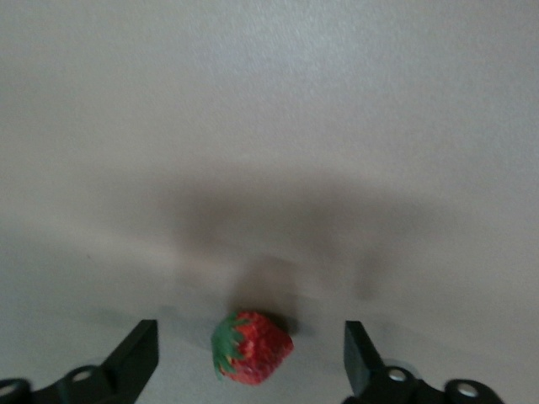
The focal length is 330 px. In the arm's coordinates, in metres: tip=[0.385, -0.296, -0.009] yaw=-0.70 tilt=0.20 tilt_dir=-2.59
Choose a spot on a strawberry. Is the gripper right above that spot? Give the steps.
Strawberry: at (249, 345)
Spot straight below the gripper: (251, 328)
Error right in the picture ≈ 0.002 m
Error up in the picture ≈ 0.008 m (measured in the arm's xy plane; from this camera angle, the point appears below the landing spot)
Picture right, in the arm's axes = (cos(yaw), sin(yaw)) = (cos(-0.70), sin(-0.70)) = (0.765, -0.644)
Picture up, in the arm's axes = (-sin(yaw), cos(yaw)) = (0.644, 0.765)
Move = error right × picture right + error up × picture up = 0.002 × (0.765, -0.644) + 0.008 × (0.644, 0.765) = (0.007, 0.005) m
Target = tip + move = (0.385, -0.296) + (0.007, 0.005) = (0.392, -0.291) m
Length of the move = √(0.007² + 0.005²) = 0.009 m
Lined up (within 0.02 m)? 0.009 < 0.02, so yes
